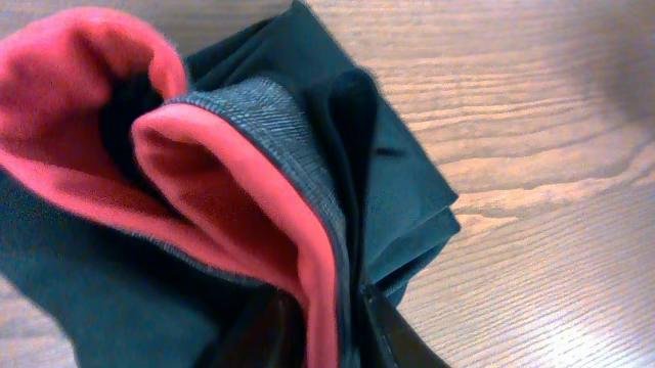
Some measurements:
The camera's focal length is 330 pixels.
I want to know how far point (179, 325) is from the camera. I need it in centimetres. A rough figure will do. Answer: 17 centimetres
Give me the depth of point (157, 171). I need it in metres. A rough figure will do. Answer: 0.11 metres
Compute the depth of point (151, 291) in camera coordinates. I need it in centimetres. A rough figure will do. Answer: 16 centimetres
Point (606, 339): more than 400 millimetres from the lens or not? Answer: no
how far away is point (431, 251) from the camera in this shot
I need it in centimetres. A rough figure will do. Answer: 22 centimetres
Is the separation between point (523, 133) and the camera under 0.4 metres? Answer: yes
